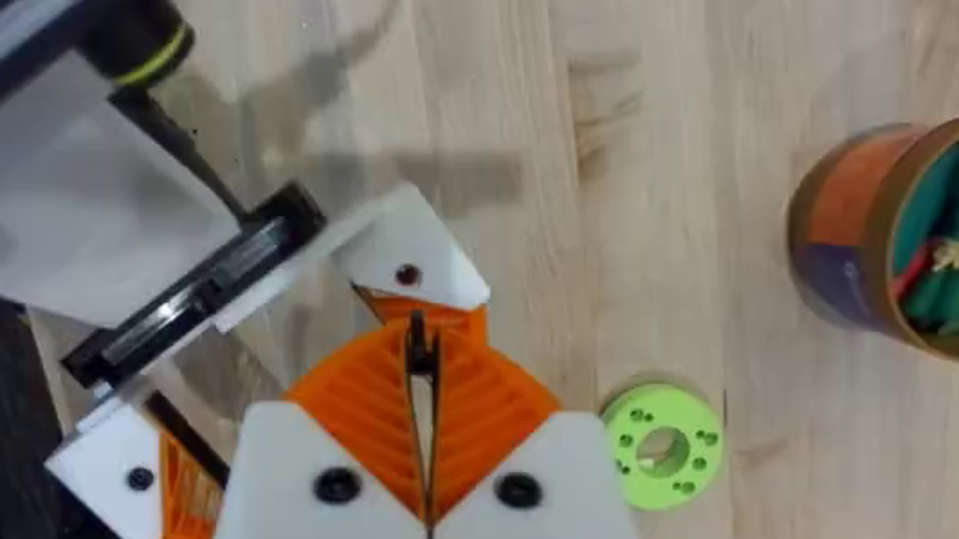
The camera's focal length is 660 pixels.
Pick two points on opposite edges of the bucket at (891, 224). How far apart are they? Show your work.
Real span ≈ 13.1 cm
Opposite edges: (883, 127), (883, 334)
Span in pixels = 334 - 127 = 207 px
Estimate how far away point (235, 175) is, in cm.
40.7
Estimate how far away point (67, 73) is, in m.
0.13
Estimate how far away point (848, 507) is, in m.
0.50
